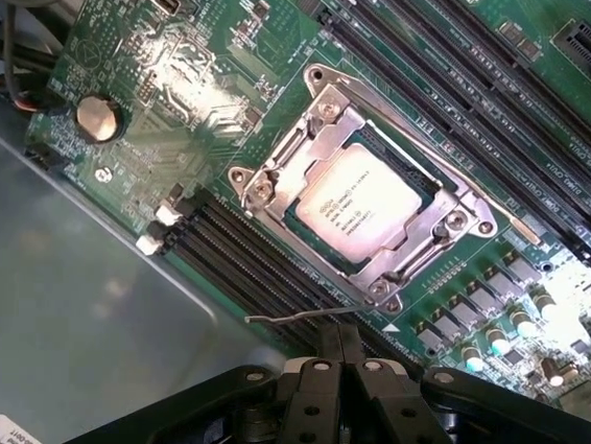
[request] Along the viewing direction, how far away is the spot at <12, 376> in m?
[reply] 0.133 m.
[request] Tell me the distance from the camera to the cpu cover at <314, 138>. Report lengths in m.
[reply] 0.168 m.
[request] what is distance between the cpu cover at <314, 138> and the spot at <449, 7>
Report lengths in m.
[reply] 0.067 m.
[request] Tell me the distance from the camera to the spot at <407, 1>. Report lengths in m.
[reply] 0.144 m.
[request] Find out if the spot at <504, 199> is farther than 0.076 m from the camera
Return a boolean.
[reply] True
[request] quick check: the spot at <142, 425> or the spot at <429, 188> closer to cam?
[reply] The spot at <142, 425>.
